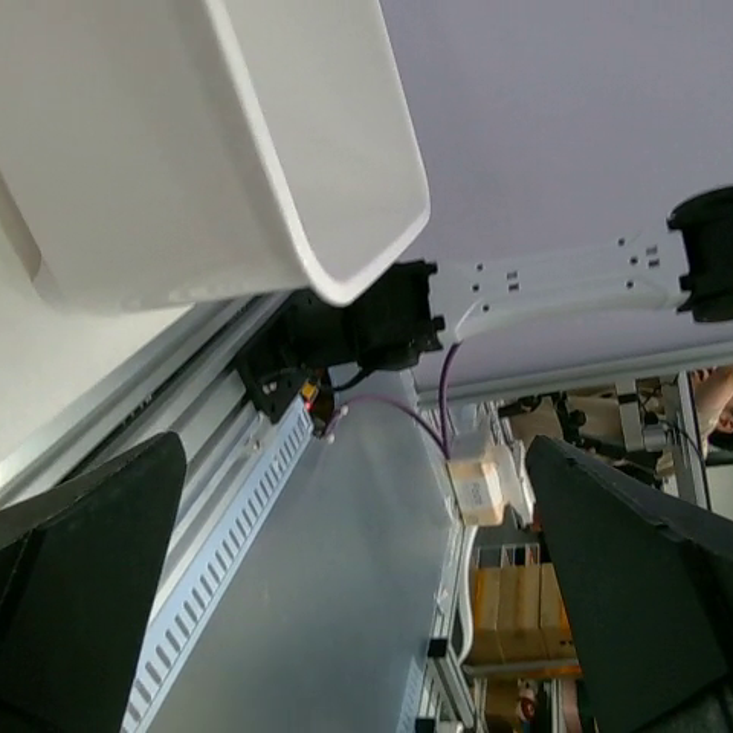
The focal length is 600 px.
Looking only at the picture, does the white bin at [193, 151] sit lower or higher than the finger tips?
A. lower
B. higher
B.
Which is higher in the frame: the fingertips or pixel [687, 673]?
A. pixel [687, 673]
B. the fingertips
B.
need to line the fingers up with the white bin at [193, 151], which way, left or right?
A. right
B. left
B.
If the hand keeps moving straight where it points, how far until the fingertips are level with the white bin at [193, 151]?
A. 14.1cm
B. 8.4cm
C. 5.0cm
A.
